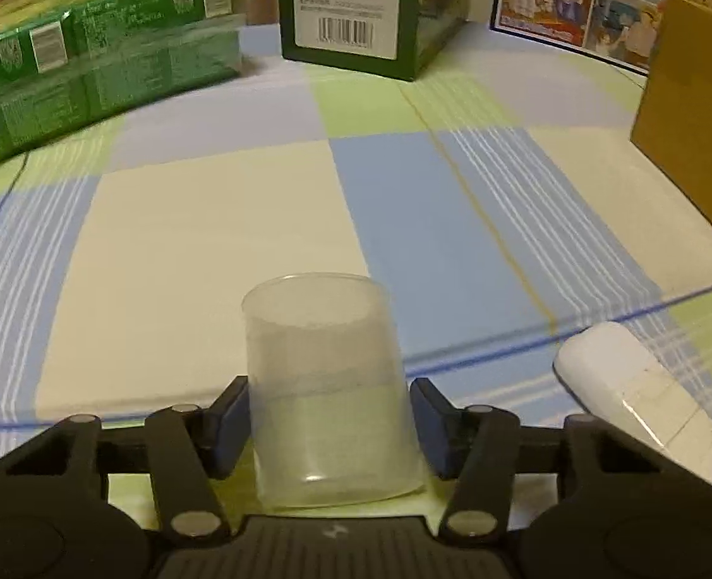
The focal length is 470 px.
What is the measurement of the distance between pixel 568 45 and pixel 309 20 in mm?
326

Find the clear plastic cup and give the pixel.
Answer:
[328,397]

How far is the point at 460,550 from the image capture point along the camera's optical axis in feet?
0.186

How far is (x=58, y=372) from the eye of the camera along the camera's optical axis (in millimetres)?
164

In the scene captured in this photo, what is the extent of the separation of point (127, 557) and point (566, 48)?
605mm

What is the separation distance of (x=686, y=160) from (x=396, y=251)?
232 mm

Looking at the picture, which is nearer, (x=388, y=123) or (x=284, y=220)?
(x=284, y=220)

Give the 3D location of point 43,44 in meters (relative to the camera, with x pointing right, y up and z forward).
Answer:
(-0.207, 0.163, 0.233)

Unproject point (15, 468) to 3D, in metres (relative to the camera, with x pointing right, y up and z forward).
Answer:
(-0.061, -0.033, 0.065)

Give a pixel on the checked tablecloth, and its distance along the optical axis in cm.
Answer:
(221,213), 23.5 cm

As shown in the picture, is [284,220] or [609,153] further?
[609,153]

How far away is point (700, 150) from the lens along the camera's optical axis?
250mm

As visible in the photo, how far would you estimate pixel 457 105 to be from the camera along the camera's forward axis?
1.100 feet

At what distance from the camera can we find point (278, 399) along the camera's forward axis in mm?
136

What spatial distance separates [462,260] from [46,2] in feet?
1.199

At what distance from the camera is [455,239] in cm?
22.9

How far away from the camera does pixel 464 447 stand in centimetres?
10.2

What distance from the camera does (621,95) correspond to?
15.50 inches
